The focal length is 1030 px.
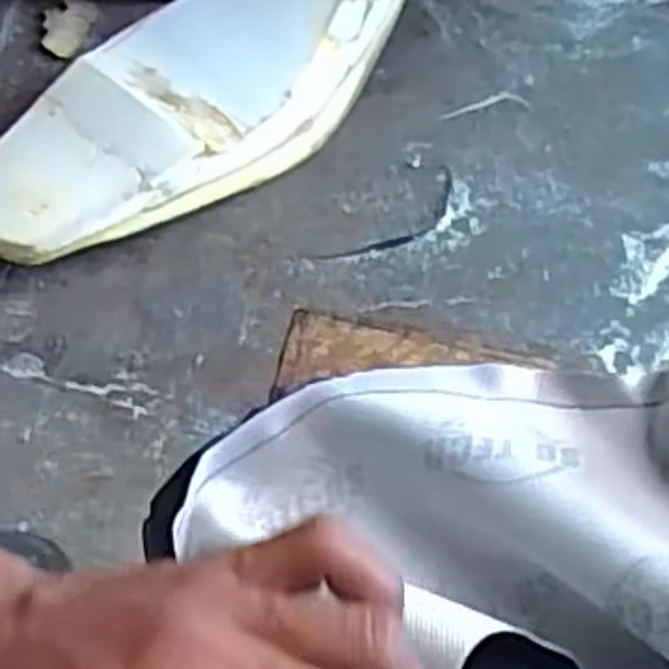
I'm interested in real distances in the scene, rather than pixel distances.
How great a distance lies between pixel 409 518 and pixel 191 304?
91.0cm

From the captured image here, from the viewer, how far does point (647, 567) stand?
349 millimetres

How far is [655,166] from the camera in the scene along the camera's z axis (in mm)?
1421

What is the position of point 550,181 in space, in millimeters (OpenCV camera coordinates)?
(282, -206, 1402)

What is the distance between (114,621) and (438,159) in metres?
1.212

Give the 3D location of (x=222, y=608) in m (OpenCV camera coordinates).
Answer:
(-0.029, 0.067, 0.265)

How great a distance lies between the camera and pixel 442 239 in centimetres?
136.0

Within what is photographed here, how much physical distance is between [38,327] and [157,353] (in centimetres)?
15.4

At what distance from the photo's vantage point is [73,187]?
122.3cm

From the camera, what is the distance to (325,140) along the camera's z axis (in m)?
1.387

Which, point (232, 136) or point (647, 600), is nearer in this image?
point (647, 600)

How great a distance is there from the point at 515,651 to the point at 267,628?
0.129 m

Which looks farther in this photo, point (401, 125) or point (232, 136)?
point (401, 125)

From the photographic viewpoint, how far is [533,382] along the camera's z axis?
416 millimetres

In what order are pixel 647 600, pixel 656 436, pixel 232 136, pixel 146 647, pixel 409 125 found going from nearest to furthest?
pixel 146 647 < pixel 647 600 < pixel 656 436 < pixel 232 136 < pixel 409 125

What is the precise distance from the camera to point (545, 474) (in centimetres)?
37.5

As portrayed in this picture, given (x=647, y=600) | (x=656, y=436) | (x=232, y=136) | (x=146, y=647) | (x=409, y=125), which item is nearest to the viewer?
(x=146, y=647)

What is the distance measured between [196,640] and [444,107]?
1296 millimetres

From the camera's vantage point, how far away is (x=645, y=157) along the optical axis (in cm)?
143.2

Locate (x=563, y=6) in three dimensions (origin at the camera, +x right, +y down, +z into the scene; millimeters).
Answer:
(345, -500, 1579)

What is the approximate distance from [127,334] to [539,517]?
37.32 inches

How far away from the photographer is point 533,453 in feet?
1.261
